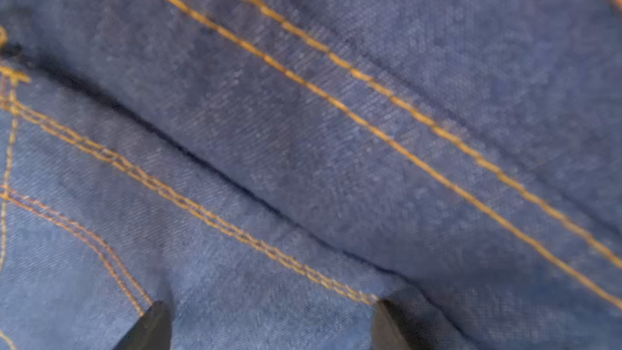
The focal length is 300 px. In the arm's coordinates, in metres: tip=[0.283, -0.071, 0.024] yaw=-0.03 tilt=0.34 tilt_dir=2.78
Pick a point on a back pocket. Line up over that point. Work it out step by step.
Back pocket: at (84, 245)
Going straight down, the gripper lands at: (269, 314)
Gap right in the picture ~ -0.065 m
Gap up in the picture ~ 0.013 m
Picture right, in the arm's axes = (cos(yaw), sin(yaw)) = (cos(-0.03), sin(-0.03)) = (1.000, -0.030)
Picture up, in the arm's axes = (-sin(yaw), cos(yaw)) = (0.030, 1.000)
Move = gap right * picture right + gap up * picture up = -0.065 * (1.000, -0.030) + 0.013 * (0.030, 1.000) = (-0.065, 0.015) m
Target = tip + move = (0.283, -0.071) + (-0.065, 0.015) = (0.218, -0.056) m
Distance to move = sqrt((-0.065)**2 + 0.015**2) = 0.067 m
Lined up before moving (within 0.02 m)? 0.067 >= 0.02, so no
